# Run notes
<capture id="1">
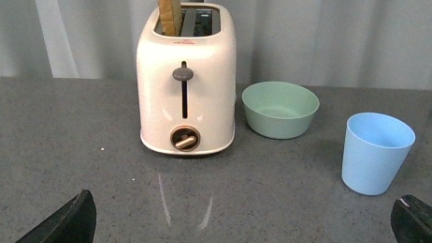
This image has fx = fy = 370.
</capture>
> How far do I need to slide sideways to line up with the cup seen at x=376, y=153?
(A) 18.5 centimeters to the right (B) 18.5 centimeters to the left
A
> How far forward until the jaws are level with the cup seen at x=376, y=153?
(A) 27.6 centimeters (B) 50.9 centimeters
A
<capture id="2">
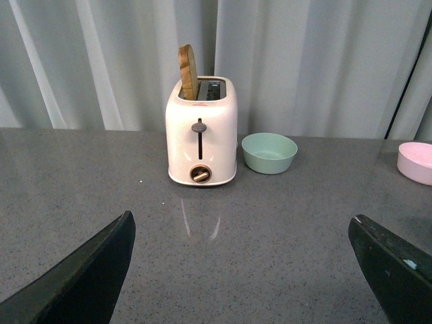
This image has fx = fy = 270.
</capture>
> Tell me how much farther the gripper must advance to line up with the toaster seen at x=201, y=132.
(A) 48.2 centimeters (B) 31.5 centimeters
B
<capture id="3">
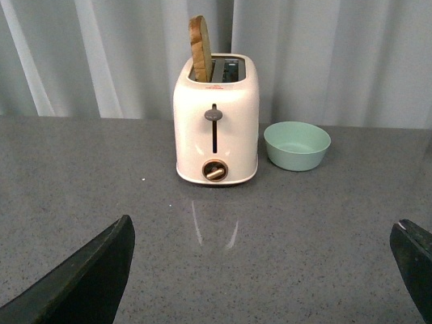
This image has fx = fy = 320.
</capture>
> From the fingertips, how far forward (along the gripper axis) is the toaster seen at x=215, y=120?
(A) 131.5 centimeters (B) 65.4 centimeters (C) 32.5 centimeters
C
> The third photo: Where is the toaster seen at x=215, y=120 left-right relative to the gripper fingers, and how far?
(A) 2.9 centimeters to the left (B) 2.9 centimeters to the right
A
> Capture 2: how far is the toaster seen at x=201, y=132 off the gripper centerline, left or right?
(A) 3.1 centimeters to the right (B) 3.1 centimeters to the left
B
